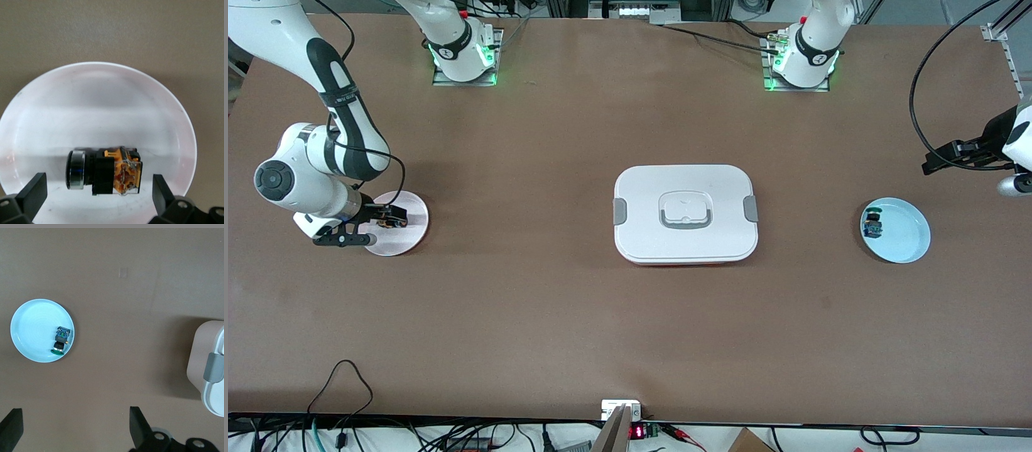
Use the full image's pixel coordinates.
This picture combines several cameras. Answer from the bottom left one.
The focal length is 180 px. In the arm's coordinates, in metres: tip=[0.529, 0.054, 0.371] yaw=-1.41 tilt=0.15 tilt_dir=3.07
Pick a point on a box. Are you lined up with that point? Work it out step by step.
Box: pixel (220, 368)
Going straight down, the gripper lands at: (89, 334)
Offset right in the picture ≈ 0.281 m
Offset up in the picture ≈ -0.050 m
Picture right, in the arm's axes = (cos(yaw), sin(yaw)) = (cos(-1.41), sin(-1.41)) = (0.160, -0.987)
Picture up, in the arm's axes = (-sin(yaw), cos(yaw)) = (0.987, 0.160)
Move = offset right × picture right + offset up × picture up = 0.281 × (0.160, -0.987) + (-0.050) × (0.987, 0.160) = (-0.004, -0.285) m
New position = tip + move = (0.529, 0.054) + (-0.004, -0.285) = (0.525, -0.231) m
Distance to move = √((-0.004)² + (-0.285)²) = 0.285 m
Lined up (within 0.02 m)? 0.285 ≥ 0.02, so no
